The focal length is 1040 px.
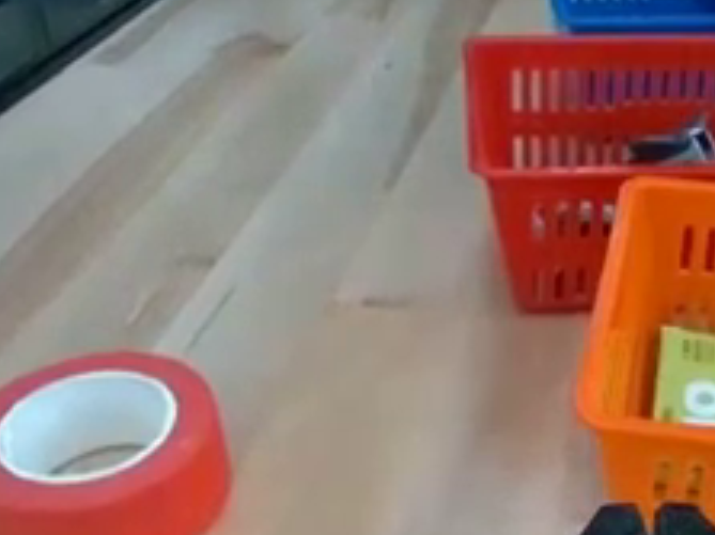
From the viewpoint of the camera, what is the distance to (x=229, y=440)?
30.0cm

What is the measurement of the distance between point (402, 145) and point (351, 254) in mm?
92

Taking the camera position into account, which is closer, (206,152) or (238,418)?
(238,418)

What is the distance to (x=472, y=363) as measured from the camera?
32.1 centimetres

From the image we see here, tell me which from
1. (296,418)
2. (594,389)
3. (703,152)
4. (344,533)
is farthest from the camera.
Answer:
(703,152)

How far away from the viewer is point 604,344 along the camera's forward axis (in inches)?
9.07

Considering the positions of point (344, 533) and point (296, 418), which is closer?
point (344, 533)

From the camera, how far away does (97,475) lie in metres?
0.258

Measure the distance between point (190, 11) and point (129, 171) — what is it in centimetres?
19.5

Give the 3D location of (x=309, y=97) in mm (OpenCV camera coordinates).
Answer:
(-19, -77, 507)

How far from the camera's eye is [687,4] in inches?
19.52

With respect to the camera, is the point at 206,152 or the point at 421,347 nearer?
the point at 421,347

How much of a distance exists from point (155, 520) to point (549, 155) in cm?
22.1

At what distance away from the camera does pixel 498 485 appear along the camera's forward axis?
0.900ft

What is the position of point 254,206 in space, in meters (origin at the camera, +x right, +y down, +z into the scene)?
(-0.036, -0.022, 0.417)

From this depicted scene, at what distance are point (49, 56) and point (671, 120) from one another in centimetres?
32.2

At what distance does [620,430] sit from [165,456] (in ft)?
0.374

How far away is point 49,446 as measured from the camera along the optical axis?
281 mm

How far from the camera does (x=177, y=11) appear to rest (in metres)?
0.623

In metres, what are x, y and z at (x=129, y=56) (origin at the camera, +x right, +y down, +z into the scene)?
(-0.107, -0.102, 0.562)

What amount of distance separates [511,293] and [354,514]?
0.112 meters

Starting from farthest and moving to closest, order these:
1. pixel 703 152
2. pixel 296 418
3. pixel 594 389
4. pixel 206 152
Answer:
pixel 206 152, pixel 703 152, pixel 296 418, pixel 594 389

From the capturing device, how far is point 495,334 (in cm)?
33.3
